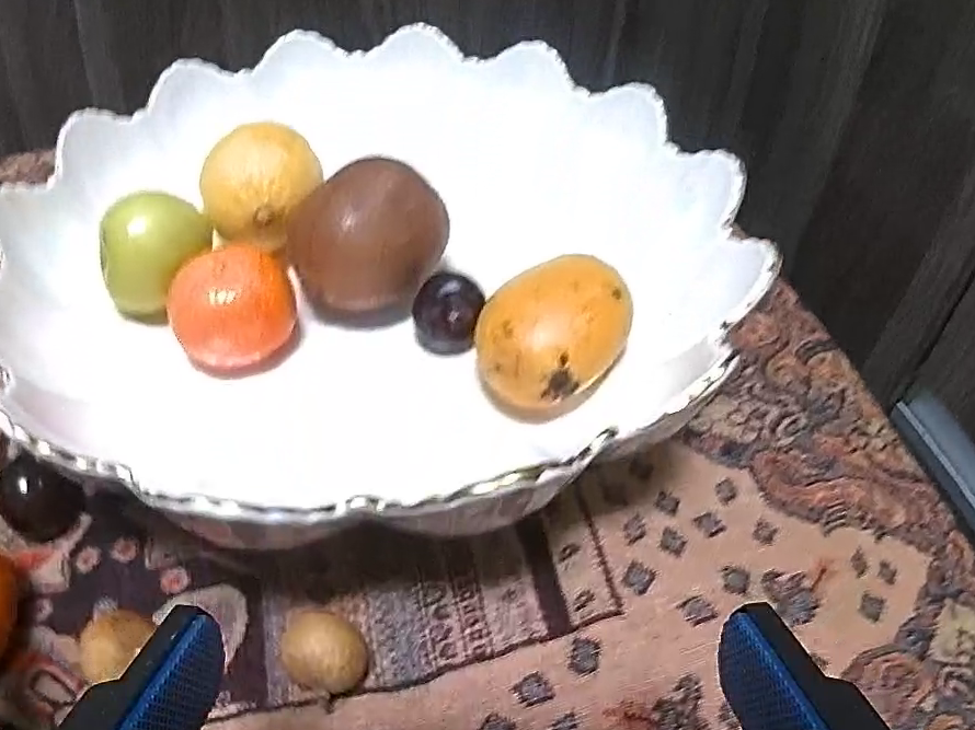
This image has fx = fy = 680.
Q1. is the mango down or up from the white scalloped bowl at pixel (352, 456) in the photo? one word answer
A1. up

Q2. Work out the camera-relative left/right, up/down and forward/back move that takes the dark plum at pixel (36, 497) to the spot where the white scalloped bowl at pixel (352, 456) is. I need it in mm. Positive means right and up and forward.
A2. (100, 13, 33)

Q3. Where the mango is the reference, is the white scalloped bowl at pixel (352, 456) right or left of it in the photo?
A3. left

Q4. Is the mango narrow enough for the jaws at an opening of 100mm? Reply YES or NO.
A4. YES

